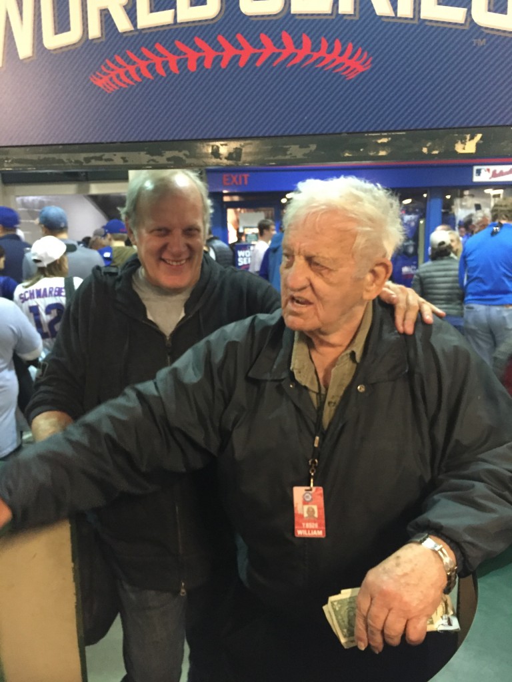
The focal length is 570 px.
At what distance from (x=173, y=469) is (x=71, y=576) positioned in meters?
0.32

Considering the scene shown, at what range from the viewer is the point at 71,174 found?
8.27 m

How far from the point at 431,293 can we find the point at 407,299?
4.09 metres

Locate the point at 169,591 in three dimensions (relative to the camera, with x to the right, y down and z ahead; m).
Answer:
(-0.25, 0.71, 1.61)

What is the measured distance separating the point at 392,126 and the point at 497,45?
232 mm

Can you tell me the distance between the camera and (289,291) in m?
1.30

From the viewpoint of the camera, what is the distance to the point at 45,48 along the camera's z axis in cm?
113

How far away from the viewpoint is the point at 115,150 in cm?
117

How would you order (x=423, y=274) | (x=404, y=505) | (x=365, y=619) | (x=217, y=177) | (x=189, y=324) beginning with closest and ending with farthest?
1. (x=365, y=619)
2. (x=404, y=505)
3. (x=189, y=324)
4. (x=423, y=274)
5. (x=217, y=177)

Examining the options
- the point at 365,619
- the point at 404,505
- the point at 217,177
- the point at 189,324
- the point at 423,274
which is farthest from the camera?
the point at 217,177

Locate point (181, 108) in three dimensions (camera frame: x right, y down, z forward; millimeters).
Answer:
(-150, -471, 1143)

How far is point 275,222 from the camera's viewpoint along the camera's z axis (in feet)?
29.3

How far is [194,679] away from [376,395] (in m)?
1.27

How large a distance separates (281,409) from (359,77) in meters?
0.71

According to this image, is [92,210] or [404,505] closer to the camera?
[404,505]

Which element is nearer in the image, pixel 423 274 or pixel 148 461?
pixel 148 461

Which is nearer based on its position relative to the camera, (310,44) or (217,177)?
(310,44)

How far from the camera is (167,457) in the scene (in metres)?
1.37

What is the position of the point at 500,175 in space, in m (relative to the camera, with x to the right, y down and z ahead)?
(3.53, -2.39, 8.16)

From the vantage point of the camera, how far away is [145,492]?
1.42m

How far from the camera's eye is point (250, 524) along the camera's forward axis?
1.38 meters

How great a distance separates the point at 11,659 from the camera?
1.26m

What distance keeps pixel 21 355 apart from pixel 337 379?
231 cm
